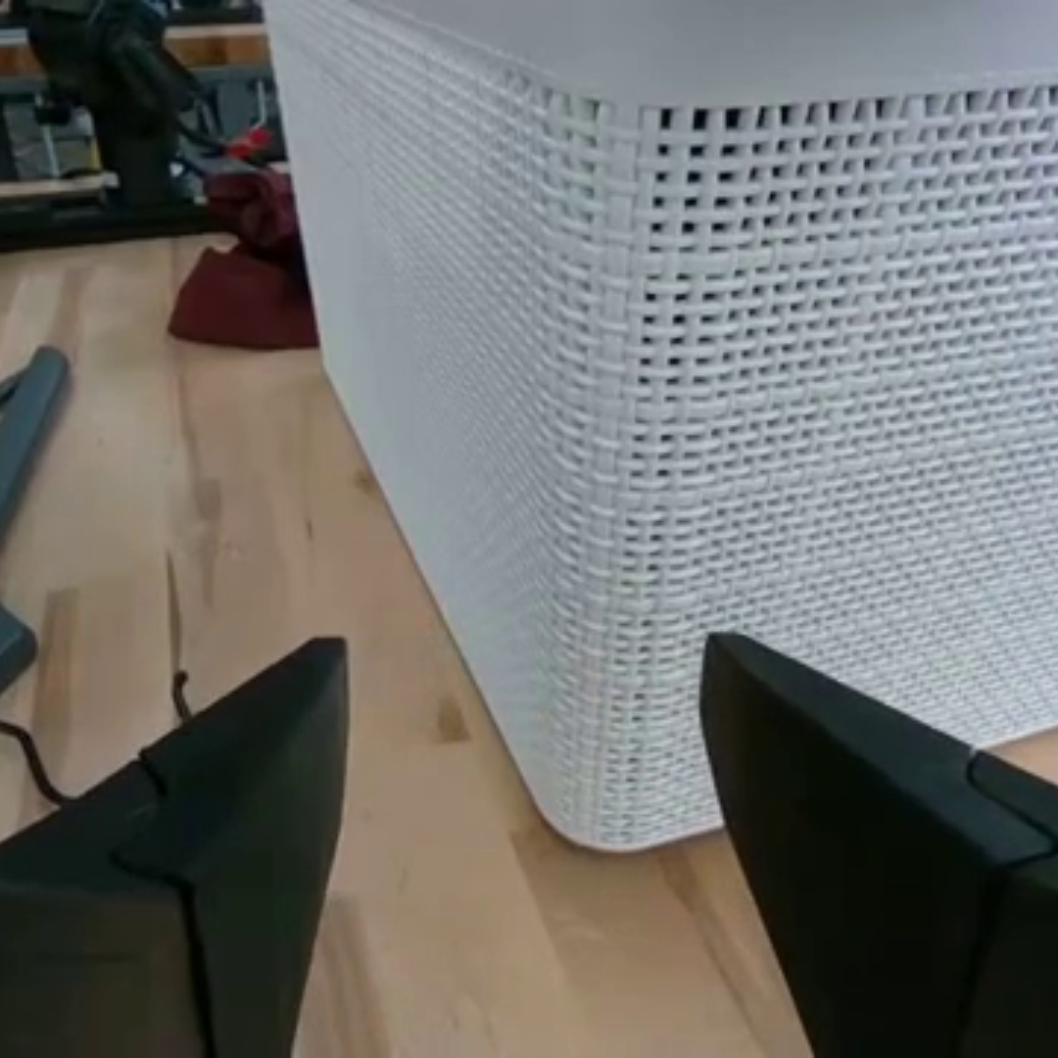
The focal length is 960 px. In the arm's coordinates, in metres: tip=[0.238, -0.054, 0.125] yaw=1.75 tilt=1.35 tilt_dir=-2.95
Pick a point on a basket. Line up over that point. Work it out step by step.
Basket: at (797, 380)
Where the gripper would land: below the image
Offset right in the image ≈ 0.051 m
Offset up in the image ≈ 0.079 m
Image right, in the arm's axes = (cos(yaw), sin(yaw)) = (cos(1.75), sin(1.75)) = (-0.178, 0.984)
Image up, in the arm's axes = (-sin(yaw), cos(yaw)) = (-0.984, -0.178)
Move = offset right × image right + offset up × image up = 0.051 × (-0.178, 0.984) + 0.079 × (-0.984, -0.178) = (-0.087, 0.036) m
Target = tip + move = (0.238, -0.054) + (-0.087, 0.036) = (0.151, -0.018) m
Length of the move = √((-0.087)² + 0.036²) = 0.094 m
Lined up before moving (within 0.02 m)? 0.094 ≥ 0.02, so no
